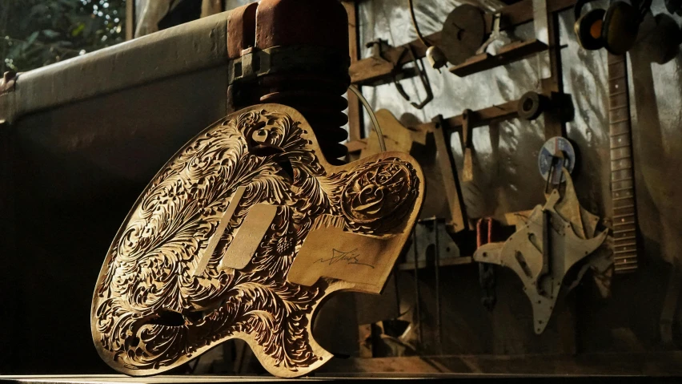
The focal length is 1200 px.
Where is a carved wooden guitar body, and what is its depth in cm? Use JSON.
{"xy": [250, 246], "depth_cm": 139.3}
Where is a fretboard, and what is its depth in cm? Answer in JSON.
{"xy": [622, 167], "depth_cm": 228.4}
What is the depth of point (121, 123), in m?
1.675
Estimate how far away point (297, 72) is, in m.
1.489
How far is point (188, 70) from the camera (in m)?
1.619
